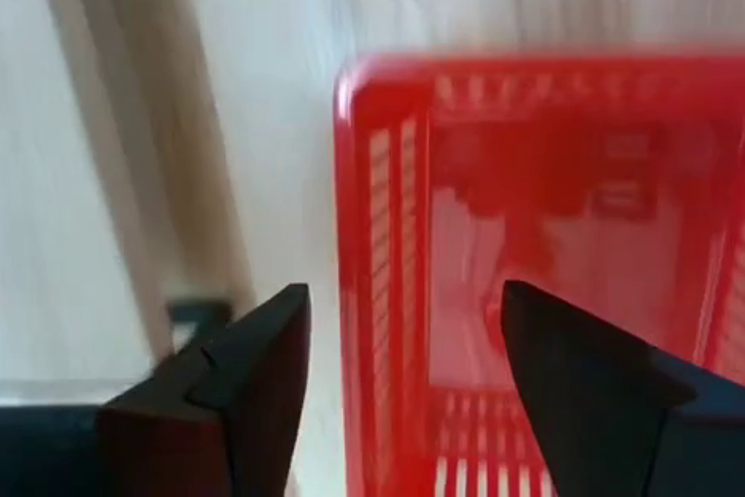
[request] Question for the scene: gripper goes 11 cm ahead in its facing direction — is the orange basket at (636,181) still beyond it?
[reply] No.
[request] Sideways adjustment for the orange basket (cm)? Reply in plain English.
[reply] Maybe 7.3 cm right.
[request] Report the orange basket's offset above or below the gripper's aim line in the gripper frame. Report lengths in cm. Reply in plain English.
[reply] Jog 1.3 cm up.
